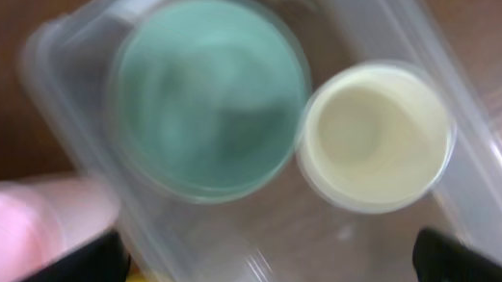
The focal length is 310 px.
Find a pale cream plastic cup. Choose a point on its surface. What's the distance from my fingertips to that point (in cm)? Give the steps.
Where the fingertips would meet: pixel (270, 245), depth ≈ 9.5 cm
Pale cream plastic cup: pixel (376, 138), depth ≈ 25.1 cm
Ahead = object depth − fingertip depth = 25.1 − 9.5 = 15.6 cm
Right of the fingertips ≈ 8.3 cm
Down from the fingertips ≈ -3.1 cm
Total distance = √(ahead² + right² + down²) = √(15.6² + 8.3² + (-3.1)²) = 17.9 cm
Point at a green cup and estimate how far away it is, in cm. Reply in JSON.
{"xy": [209, 86], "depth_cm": 23.8}
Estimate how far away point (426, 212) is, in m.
0.253
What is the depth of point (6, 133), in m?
0.287
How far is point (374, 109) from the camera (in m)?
0.249
